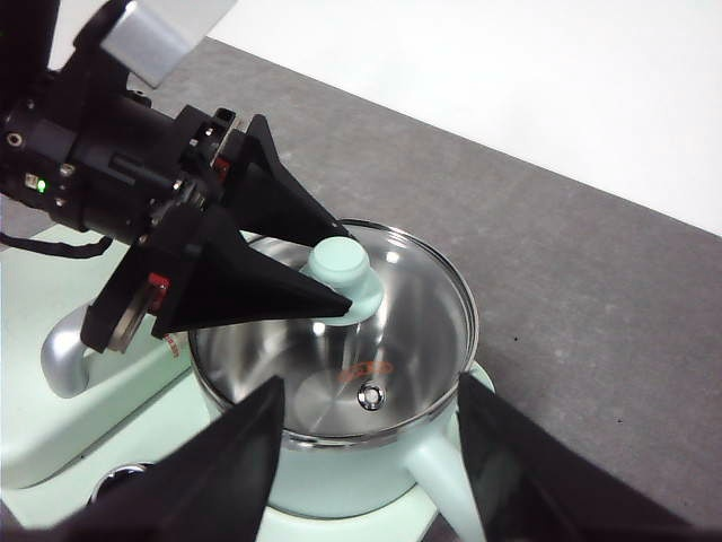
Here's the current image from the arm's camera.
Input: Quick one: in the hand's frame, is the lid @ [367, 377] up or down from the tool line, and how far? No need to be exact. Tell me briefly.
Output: It's 10 cm down in the gripper's frame.
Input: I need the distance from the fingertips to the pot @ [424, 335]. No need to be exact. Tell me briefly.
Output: approx 19 cm
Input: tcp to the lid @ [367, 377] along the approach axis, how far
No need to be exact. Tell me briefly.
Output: Estimated 16 cm.
